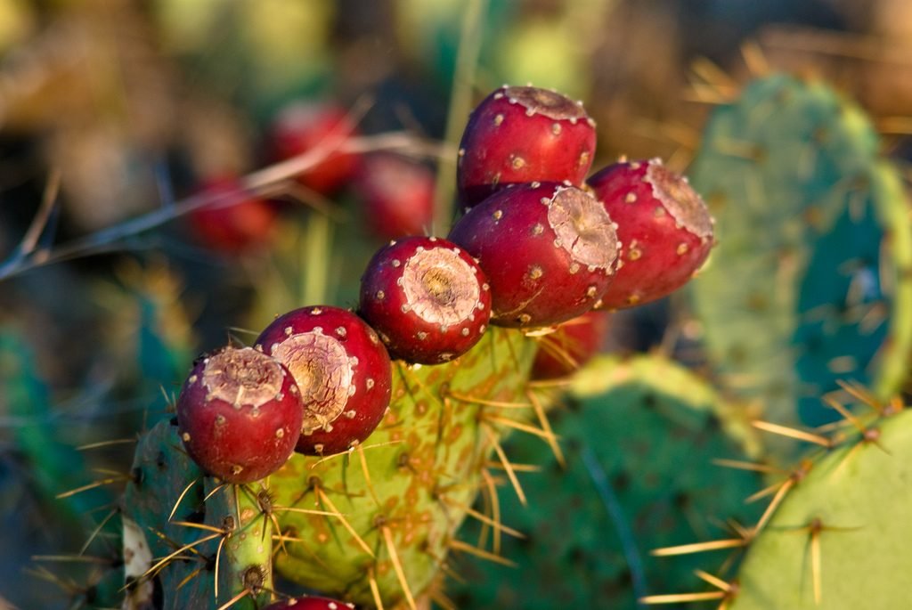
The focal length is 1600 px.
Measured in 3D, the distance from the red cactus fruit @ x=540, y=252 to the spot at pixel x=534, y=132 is 4.5 centimeters.
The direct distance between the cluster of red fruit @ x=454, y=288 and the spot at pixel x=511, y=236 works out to 2.2 centimeters.
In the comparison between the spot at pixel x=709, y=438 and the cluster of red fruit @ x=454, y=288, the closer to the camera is the cluster of red fruit @ x=454, y=288.
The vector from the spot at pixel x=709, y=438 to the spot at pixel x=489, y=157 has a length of 20.1 centimeters.
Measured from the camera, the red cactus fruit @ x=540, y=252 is 43.5 centimeters away.
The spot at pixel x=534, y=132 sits 46.3 centimeters from the camera.
